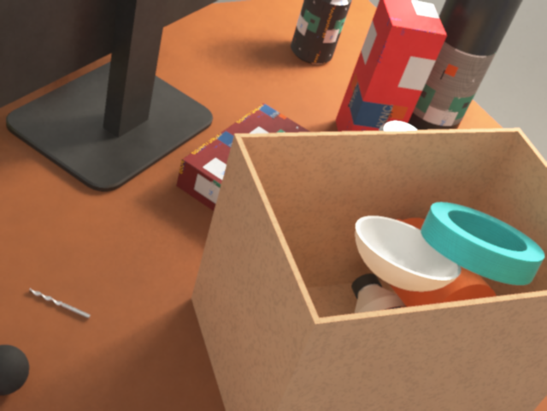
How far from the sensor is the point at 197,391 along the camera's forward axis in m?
0.731

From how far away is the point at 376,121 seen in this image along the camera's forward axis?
1.012 metres

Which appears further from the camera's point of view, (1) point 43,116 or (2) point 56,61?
(1) point 43,116

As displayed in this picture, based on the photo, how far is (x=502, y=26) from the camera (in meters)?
0.978

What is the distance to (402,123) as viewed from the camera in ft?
2.914

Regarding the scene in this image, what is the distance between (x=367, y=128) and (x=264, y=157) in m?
0.361

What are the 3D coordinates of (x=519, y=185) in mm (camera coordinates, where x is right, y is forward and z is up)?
(243, 775, 20)

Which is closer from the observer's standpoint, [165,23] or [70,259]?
[70,259]

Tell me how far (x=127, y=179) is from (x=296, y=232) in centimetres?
23.4

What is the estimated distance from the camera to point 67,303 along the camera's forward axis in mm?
767

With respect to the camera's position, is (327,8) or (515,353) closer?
(515,353)

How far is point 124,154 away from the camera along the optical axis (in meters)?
0.926

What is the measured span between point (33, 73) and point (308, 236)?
32.1 cm

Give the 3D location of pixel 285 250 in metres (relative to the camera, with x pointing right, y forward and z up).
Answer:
(0.008, 0.577, -0.033)

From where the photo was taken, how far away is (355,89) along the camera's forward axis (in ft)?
3.362

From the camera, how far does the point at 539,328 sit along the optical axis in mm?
649

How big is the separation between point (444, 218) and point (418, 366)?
0.449 ft
